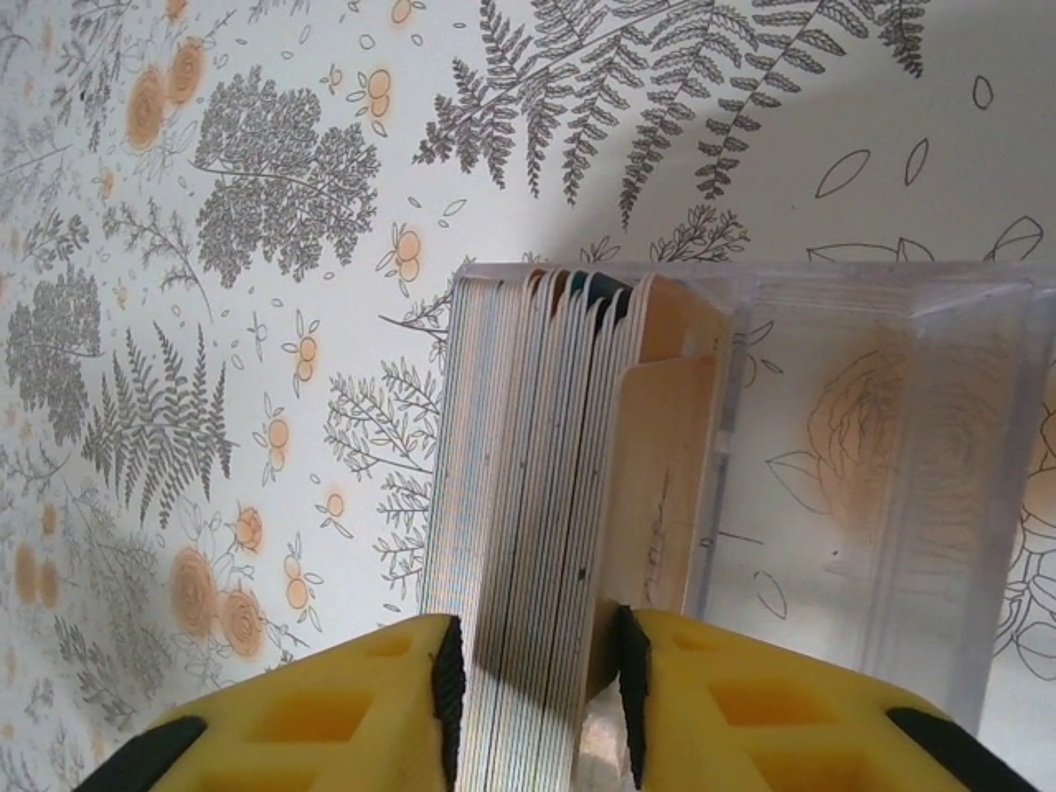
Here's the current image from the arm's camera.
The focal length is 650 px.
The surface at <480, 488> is 6.3 centimetres above the table.
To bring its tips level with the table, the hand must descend 6.9 centimetres.
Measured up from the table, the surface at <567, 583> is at 6.5 centimetres.
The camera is 14.6 centimetres above the table.
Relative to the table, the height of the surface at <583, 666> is 6.5 centimetres.
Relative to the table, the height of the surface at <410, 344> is 0.0 centimetres.
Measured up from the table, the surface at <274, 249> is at 0.0 centimetres.
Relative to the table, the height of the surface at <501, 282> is 5.9 centimetres.
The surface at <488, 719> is 6.6 centimetres above the table.
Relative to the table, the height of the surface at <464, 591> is 6.3 centimetres.
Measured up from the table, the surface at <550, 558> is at 6.5 centimetres.
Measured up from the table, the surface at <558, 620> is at 6.6 centimetres.
